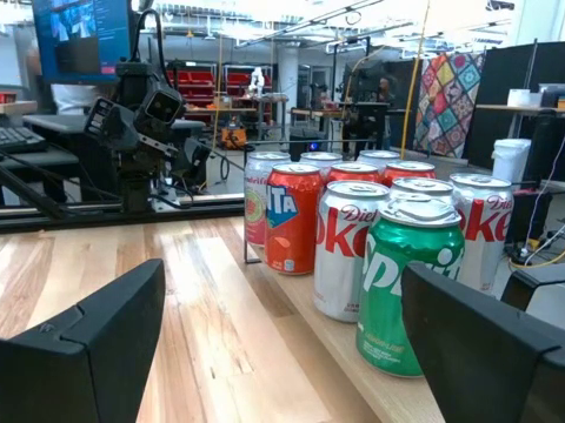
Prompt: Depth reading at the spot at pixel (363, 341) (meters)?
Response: 0.315

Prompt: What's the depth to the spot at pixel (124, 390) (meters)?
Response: 0.074

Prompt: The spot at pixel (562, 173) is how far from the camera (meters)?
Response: 3.538

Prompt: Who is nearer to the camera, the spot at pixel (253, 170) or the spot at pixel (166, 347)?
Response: spot at pixel (166, 347)

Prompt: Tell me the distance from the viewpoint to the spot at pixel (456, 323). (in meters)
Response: 0.083

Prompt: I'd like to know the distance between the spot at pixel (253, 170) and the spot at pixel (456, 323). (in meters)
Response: 0.413

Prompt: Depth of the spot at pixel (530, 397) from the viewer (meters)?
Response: 0.066

